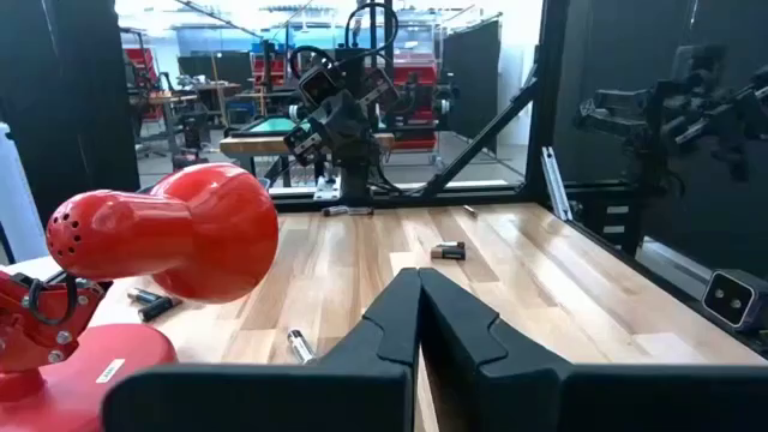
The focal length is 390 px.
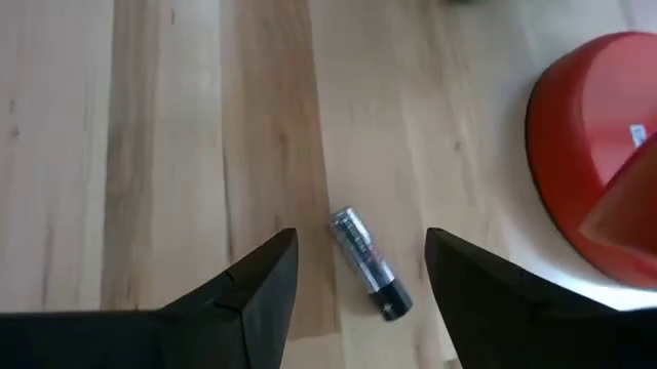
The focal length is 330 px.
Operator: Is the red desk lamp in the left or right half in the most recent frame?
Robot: Right
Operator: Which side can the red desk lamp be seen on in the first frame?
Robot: Left
